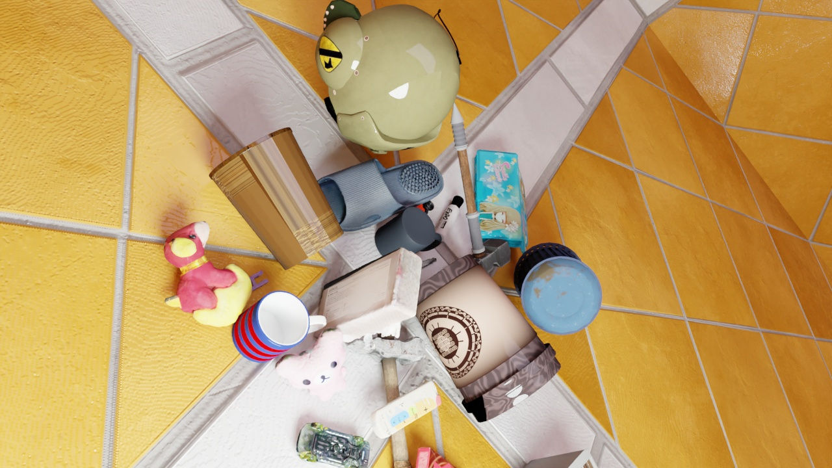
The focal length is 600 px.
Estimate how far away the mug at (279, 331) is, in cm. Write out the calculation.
Edges: (237, 350), (303, 304)
Real size ≈ 10.8 cm
Apparent size = √((303 − 237)² + (350 − 304)²) = 80 px
Distance from the camera = focal length × real size / apparent size = 600 × 10.8 / 80 = 81.0 cm
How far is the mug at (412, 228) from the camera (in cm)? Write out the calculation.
Edges: (378, 252), (432, 220)
Real size ≈ 10.5 cm
Apparent size = √((432 − 378)² + (252 − 220)²) = 63 px
Distance from the camera = focal length × real size / apparent size = 600 × 10.5 / 63 = 100.0 cm
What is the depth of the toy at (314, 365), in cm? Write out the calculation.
Edges: (278, 374), (342, 334)
Real size ≈ 10.4 cm
Apparent size = √((342 − 278)² + (374 − 334)²) = 75 px
Distance from the camera = focal length × real size / apparent size = 600 × 10.4 / 75 = 83.2 cm
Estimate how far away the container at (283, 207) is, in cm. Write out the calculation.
Edges: (245, 147), (313, 254)
Real size ≈ 18.1 cm
Apparent size = √((313 − 245)² + (254 − 147)²) = 127 px
Distance from the camera = focal length × real size / apparent size = 600 × 18.1 / 127 = 85.5 cm
